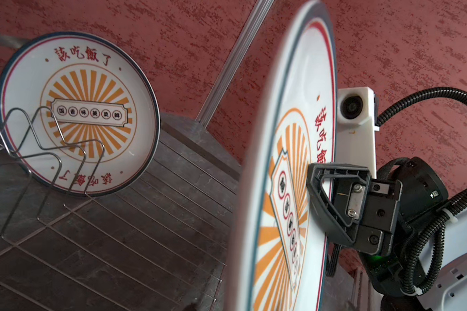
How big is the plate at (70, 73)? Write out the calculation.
Physical size: about 17.3 cm
Edge pixels: (25, 166), (132, 59)
Apparent size = sqrt((132 - 25)^2 + (166 - 59)^2) = 151 px
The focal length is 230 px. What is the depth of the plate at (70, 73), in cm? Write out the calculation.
Depth = focal length * physical size / apparent size = 230 * 17.3 / 151 = 26.4 cm
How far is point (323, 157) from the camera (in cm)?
17.6
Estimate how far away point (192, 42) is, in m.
0.649
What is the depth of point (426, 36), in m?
0.586
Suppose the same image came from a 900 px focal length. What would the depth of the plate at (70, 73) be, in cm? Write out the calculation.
Depth = focal length * physical size / apparent size = 900 * 17.3 / 151 = 103.1 cm
